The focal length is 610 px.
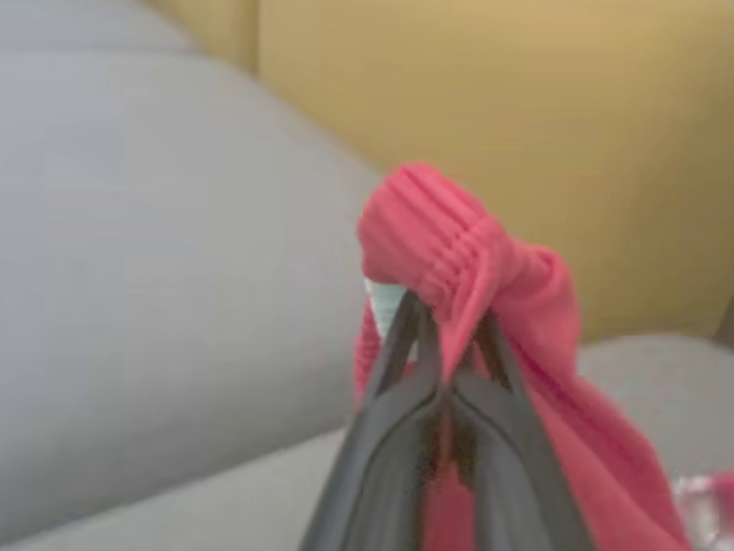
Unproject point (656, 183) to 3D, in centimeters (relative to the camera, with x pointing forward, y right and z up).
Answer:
(58.1, 29.5, 9.3)

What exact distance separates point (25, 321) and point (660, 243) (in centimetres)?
59.6

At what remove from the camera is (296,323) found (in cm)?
54.1

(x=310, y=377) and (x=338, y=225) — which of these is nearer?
(x=310, y=377)

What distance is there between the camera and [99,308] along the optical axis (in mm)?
518

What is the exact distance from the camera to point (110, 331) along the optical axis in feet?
1.645

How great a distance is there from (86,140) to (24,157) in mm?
78

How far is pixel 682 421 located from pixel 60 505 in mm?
449

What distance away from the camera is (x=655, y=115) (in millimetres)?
559

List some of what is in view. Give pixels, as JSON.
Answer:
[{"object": "bunched red cloth", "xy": [467, 264]}]

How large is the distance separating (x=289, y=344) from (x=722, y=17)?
0.522 metres

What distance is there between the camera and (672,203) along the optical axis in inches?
23.28

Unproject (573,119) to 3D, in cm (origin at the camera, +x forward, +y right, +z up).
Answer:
(62.7, 22.4, 17.0)

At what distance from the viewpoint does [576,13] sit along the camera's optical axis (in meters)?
0.629

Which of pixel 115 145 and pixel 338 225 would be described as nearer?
pixel 338 225

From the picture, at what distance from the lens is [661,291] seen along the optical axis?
0.661m

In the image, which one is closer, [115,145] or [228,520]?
[228,520]

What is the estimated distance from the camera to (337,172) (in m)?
0.850
